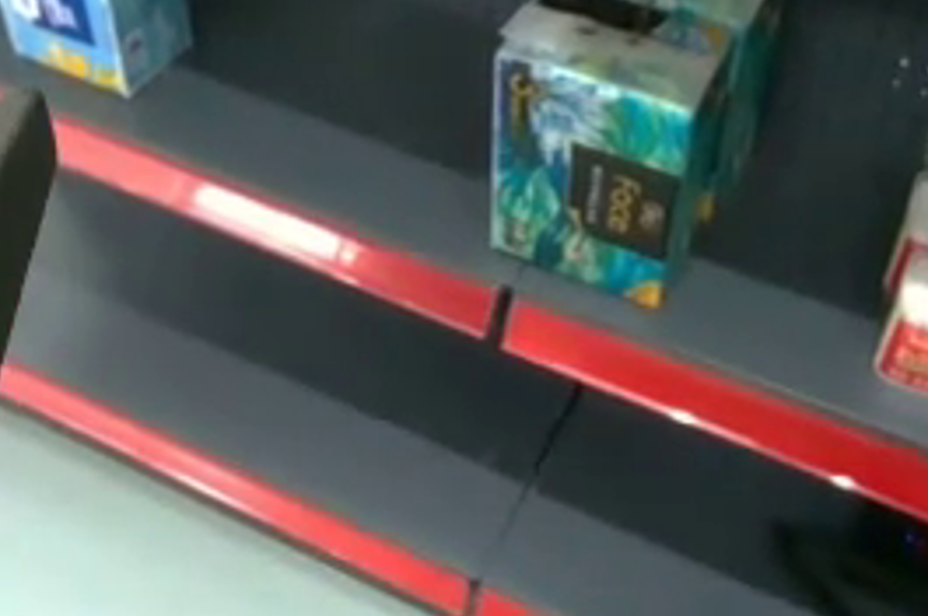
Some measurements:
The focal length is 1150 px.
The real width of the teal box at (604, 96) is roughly 13.4 centimetres.
